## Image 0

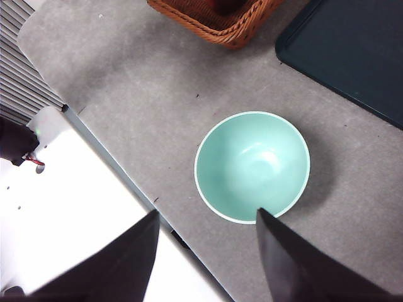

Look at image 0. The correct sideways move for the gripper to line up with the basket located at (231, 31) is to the right.
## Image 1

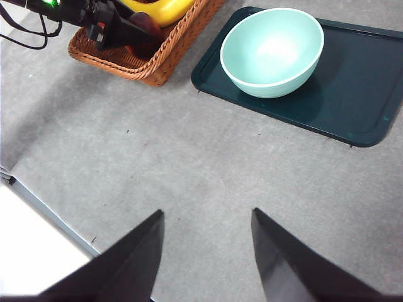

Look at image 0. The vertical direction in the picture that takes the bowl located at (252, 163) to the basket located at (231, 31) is up.
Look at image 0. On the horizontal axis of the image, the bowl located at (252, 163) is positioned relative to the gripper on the right.
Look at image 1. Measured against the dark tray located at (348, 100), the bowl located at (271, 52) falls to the left in the image.
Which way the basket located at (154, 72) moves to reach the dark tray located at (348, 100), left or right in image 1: right.
